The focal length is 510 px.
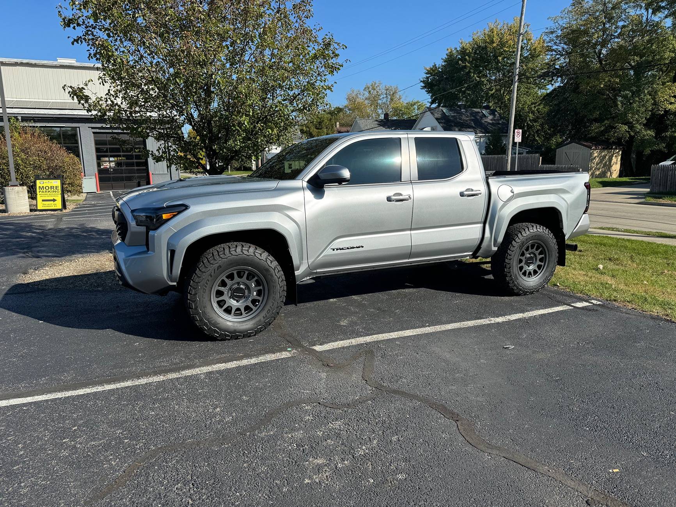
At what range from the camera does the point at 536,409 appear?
3355 millimetres

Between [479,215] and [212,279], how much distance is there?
2.98 metres

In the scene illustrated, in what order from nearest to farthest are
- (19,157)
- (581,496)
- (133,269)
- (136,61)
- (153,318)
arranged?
1. (581,496)
2. (133,269)
3. (153,318)
4. (136,61)
5. (19,157)

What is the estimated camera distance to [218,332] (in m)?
4.55

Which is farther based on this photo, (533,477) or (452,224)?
(452,224)

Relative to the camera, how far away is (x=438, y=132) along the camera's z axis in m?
5.85

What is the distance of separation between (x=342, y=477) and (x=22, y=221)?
15042 millimetres

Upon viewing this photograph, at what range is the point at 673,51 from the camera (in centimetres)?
3403

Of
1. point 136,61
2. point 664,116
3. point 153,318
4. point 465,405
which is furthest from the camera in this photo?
point 664,116

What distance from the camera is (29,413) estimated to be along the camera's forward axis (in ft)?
11.0

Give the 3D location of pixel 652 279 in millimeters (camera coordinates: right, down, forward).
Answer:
(4119, 339, 6637)

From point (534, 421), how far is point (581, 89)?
4287 cm

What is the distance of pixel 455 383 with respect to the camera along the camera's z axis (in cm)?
376

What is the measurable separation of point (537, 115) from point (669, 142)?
14511 millimetres

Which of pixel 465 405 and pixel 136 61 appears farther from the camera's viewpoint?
pixel 136 61

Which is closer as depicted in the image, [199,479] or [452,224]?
[199,479]

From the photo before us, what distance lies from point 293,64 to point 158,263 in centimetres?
432

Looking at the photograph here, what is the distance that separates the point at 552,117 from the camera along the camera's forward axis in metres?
43.4

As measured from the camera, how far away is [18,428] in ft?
10.4

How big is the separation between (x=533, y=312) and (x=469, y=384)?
6.91 feet

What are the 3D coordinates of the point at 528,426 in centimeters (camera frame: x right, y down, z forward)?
(119, 107, 315)

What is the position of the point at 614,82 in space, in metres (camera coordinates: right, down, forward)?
(20.41, -12.65, 37.44)

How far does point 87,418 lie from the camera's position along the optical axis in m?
3.27
